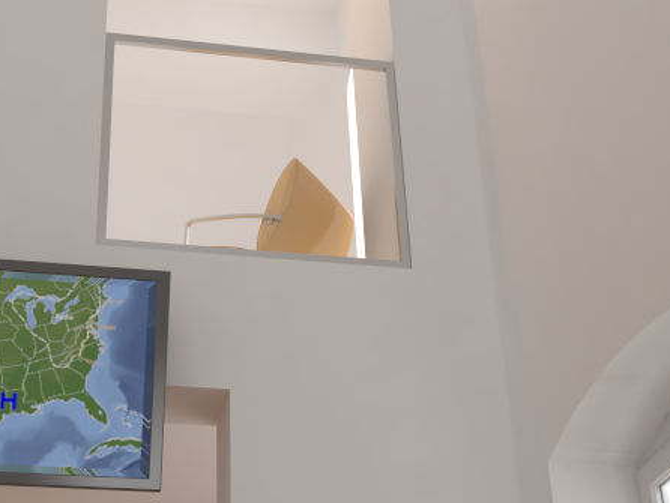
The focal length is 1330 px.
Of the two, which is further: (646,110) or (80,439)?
(80,439)

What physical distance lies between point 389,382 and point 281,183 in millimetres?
999

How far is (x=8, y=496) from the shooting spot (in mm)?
6990

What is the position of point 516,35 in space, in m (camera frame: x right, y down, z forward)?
(0.75, -0.89, 5.58)

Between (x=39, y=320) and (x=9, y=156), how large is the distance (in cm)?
90

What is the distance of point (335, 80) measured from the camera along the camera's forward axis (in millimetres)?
6006

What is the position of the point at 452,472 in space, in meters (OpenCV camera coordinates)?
(0.45, 0.85, 5.09)

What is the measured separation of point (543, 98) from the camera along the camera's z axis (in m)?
5.21

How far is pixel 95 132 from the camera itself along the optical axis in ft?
18.2

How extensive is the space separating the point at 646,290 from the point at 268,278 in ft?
5.60

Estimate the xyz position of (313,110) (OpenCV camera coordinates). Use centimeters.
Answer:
(-10, -62, 589)

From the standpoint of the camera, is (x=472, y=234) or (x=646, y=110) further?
(x=472, y=234)

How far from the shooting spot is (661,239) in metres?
4.12

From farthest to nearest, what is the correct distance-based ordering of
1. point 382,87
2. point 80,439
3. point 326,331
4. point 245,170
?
point 382,87, point 245,170, point 326,331, point 80,439

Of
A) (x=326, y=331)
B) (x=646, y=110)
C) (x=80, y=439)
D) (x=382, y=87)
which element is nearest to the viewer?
(x=646, y=110)

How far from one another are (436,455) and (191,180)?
1528mm

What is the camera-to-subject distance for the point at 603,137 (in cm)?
462

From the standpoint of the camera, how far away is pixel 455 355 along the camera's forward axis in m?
5.37

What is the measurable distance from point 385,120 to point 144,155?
1.10 metres

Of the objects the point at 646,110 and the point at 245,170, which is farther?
the point at 245,170

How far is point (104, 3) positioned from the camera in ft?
19.4

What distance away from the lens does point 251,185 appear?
561cm

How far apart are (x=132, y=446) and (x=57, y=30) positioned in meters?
2.01
